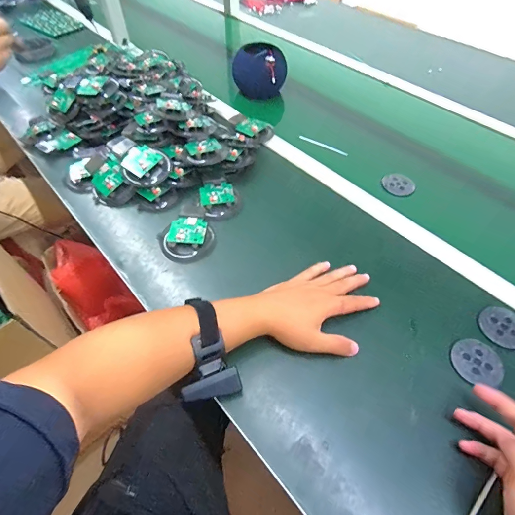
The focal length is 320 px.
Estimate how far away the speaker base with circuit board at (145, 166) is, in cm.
60.2
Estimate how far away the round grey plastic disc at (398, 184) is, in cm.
64.0
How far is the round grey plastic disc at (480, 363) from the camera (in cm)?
43.8
